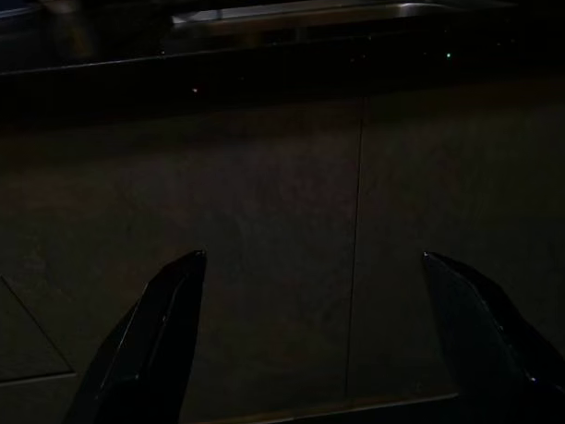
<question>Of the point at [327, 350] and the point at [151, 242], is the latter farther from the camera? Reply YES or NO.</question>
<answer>NO</answer>
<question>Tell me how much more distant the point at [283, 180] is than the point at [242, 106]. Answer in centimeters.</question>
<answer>Approx. 6.2 centimetres</answer>
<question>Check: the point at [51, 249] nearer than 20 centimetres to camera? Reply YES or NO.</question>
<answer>NO</answer>
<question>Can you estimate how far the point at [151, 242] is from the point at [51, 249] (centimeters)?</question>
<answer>Approx. 13.0 centimetres</answer>
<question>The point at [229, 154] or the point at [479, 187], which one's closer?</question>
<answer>The point at [229, 154]</answer>
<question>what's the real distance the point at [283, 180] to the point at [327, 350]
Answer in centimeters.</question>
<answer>Approx. 37.8 centimetres</answer>
